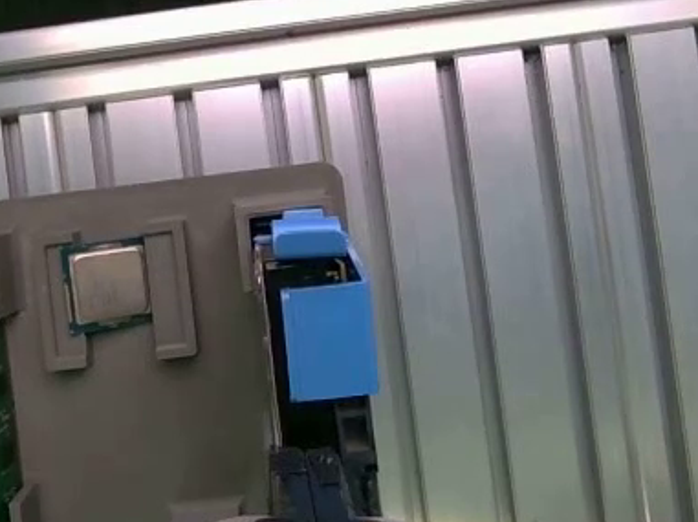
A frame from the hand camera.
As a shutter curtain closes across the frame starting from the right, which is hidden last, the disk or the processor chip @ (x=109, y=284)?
The processor chip
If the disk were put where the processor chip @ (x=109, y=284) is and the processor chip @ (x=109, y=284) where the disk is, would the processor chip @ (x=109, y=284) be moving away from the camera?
No
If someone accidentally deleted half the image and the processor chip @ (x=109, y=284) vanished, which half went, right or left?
Left
